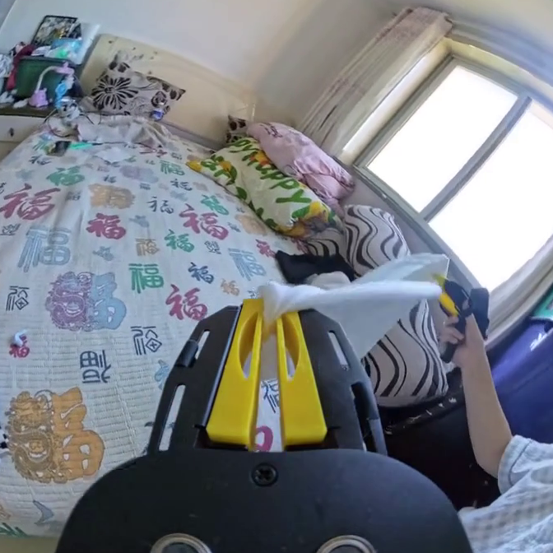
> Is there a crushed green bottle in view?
no
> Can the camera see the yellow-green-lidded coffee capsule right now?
no
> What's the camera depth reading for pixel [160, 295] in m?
I'd estimate 0.518 m.
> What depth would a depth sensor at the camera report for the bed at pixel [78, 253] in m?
Its depth is about 0.443 m.
